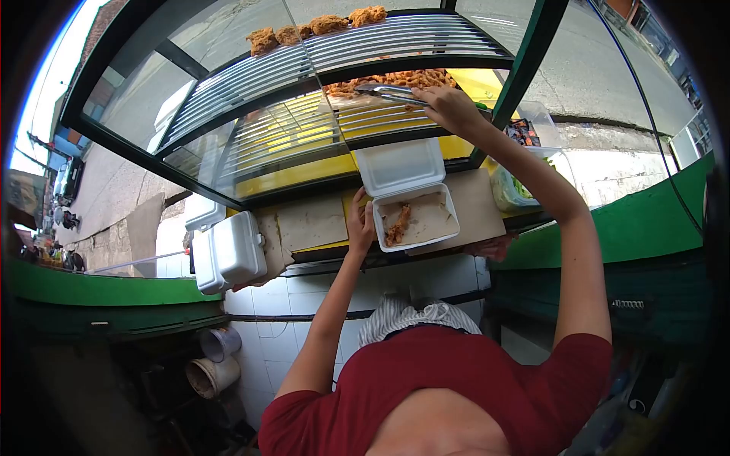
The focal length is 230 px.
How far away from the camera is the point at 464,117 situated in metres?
0.297

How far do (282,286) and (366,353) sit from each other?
133.6cm

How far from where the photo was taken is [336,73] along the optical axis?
0.268 meters

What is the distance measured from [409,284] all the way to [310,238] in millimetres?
924

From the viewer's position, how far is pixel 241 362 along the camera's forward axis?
1.400 meters

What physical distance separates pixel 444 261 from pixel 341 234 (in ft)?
2.909

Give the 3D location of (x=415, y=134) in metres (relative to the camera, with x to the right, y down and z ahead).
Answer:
(0.106, -0.185, 0.449)

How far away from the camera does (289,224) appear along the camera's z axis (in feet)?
1.979

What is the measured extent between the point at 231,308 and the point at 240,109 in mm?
1687

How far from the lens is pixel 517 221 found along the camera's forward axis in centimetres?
58.4

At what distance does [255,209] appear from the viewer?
24.48 inches

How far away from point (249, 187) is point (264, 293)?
3.609ft

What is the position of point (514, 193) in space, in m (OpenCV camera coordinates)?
(0.322, -0.067, 0.424)

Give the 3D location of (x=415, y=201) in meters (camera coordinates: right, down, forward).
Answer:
(0.126, -0.056, 0.558)

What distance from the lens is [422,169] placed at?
1.759 ft

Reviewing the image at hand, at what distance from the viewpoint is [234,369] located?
1.327m

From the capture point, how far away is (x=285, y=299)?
146.2cm

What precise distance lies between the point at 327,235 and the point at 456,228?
0.309 metres
